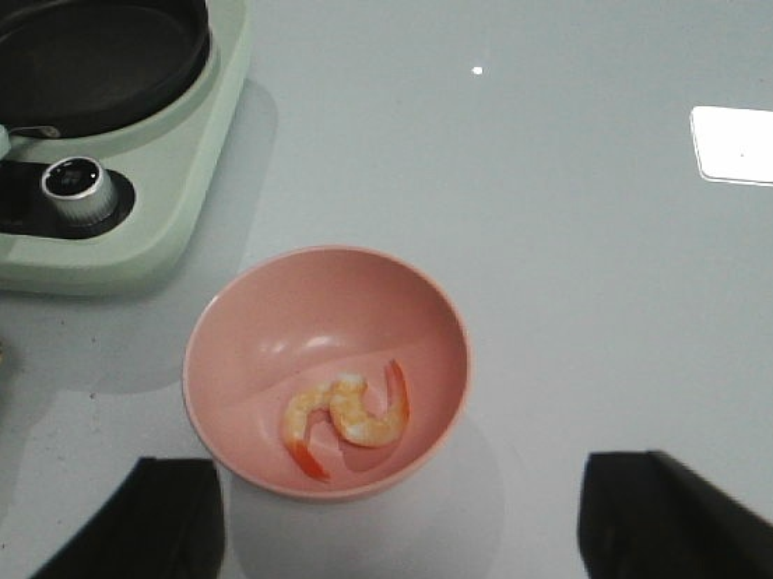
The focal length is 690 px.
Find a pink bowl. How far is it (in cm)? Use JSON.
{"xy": [318, 313], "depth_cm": 37.1}
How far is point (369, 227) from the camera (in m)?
0.445
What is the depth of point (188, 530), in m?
0.091
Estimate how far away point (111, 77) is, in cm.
43.4
